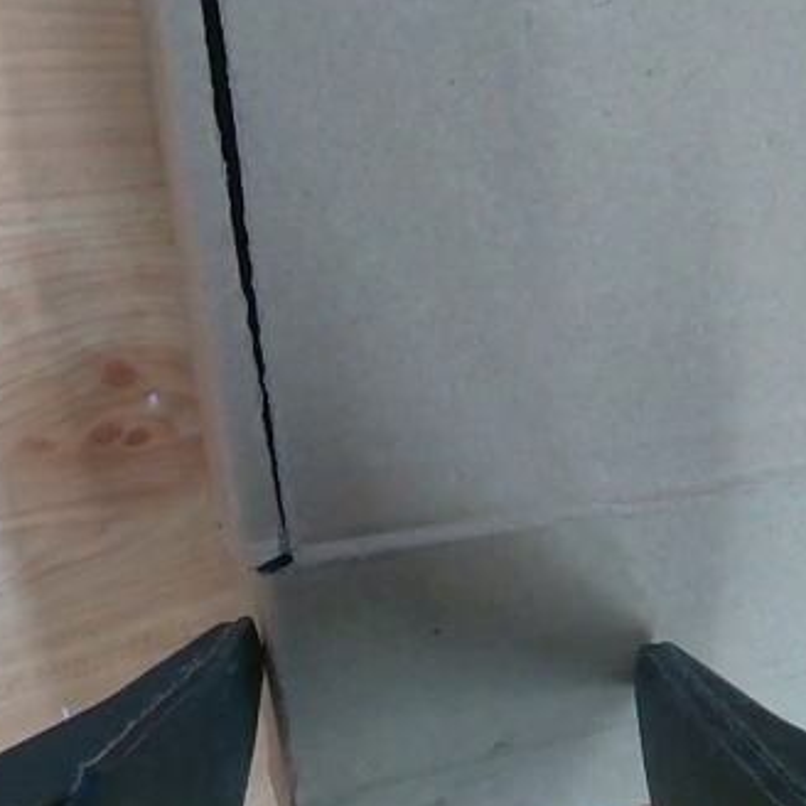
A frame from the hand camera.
### lateral delta fingertips to the cardboard near (x=738, y=301)
Use cm.
right 4.4

### How far ahead of your fingertips is the cardboard near (x=738, y=301), counting only the way the gripper faces, in cm? Number only.
3.9

